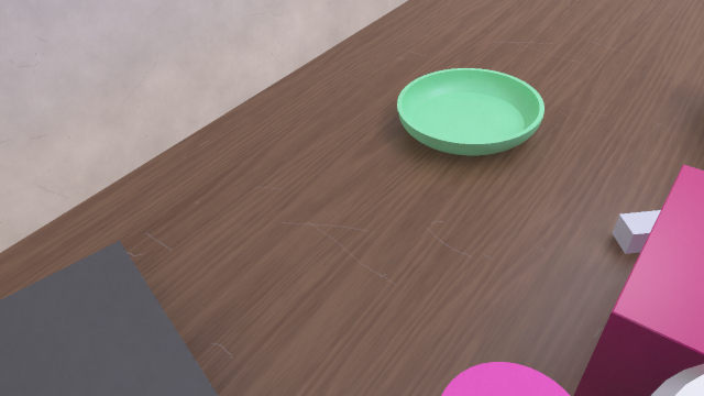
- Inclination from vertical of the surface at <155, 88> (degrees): 0
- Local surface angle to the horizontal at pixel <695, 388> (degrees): 0
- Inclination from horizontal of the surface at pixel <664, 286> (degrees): 0
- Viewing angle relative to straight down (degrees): 49
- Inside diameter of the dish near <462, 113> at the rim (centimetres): 11
